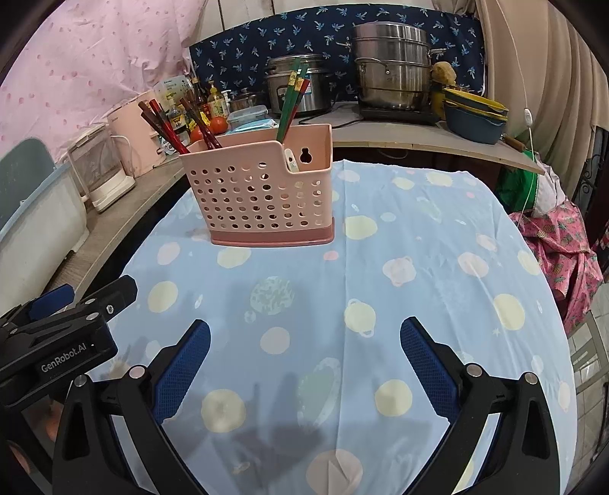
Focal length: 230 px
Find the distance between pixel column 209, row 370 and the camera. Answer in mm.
Looks like 206 millimetres.
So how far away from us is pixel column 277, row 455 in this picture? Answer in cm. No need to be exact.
Somewhere near 14 centimetres.
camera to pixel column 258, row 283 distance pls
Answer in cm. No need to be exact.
I'd estimate 28 centimetres.
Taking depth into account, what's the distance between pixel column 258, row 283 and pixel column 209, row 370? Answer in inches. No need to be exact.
Close to 5 inches.
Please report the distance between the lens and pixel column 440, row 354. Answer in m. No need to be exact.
The camera is 0.08 metres from pixel column 440, row 354.
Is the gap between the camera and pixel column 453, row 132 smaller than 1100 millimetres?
Yes
